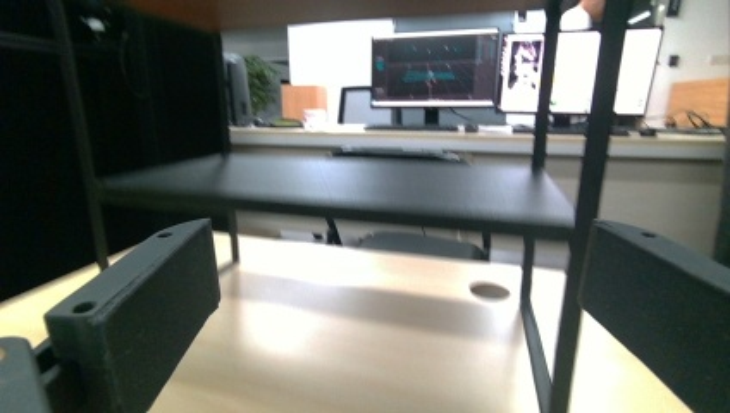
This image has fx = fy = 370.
1. If I'm looking through this camera, how far away is point column 584, row 353?
around 353 mm
2. Which has more distance from the camera: point column 295, row 255 or point column 54, row 61?
point column 54, row 61
3. Is point column 455, row 389 out past 100 mm from the camera?
yes
4. What depth would a depth sensor at the camera report for point column 715, row 159?
around 1216 mm
5. Which of point column 364, row 42 and point column 446, row 128 is at the greater distance from the camera?
point column 364, row 42
